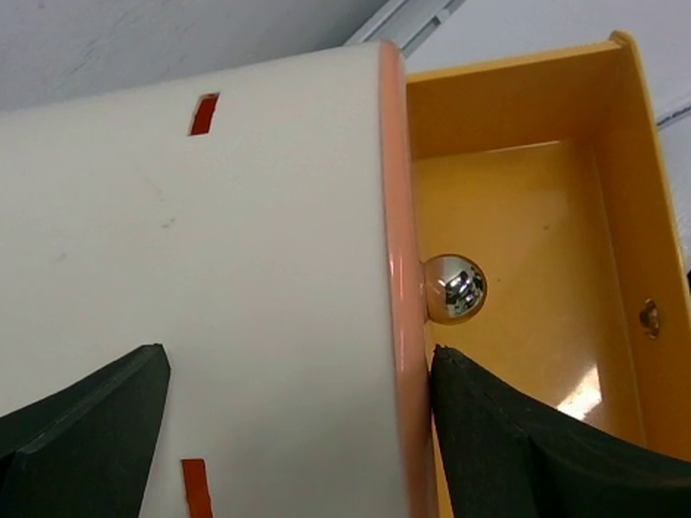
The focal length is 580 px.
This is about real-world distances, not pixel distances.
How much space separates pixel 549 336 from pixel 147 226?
20.5 cm

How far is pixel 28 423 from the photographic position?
9.0 cm

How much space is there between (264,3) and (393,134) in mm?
301

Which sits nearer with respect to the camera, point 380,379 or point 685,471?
point 685,471

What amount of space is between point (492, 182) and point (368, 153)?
16.7 cm

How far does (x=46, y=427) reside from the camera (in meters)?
0.088

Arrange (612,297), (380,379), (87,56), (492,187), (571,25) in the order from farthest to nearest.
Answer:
(571,25) → (87,56) → (492,187) → (612,297) → (380,379)

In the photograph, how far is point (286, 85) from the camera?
181 millimetres

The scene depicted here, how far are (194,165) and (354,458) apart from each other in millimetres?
94

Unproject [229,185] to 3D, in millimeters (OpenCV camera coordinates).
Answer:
(-33, -21, 162)

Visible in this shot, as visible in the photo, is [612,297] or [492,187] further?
[492,187]

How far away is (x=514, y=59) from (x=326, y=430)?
0.183 m

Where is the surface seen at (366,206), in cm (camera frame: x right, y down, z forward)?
(0.5, -1.3, 15.0)

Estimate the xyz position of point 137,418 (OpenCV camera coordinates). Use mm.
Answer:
(-47, 36, 125)

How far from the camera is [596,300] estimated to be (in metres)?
0.285

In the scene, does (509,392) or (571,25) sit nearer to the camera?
(509,392)

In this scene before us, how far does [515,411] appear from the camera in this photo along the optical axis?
9.7cm

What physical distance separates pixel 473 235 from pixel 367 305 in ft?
0.566

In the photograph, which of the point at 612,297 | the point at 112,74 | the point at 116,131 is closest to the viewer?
the point at 116,131

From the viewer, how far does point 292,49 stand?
1.536 feet

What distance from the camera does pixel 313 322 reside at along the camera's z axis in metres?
0.144

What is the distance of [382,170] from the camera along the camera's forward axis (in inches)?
6.06

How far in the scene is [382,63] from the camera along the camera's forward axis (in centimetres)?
18.1
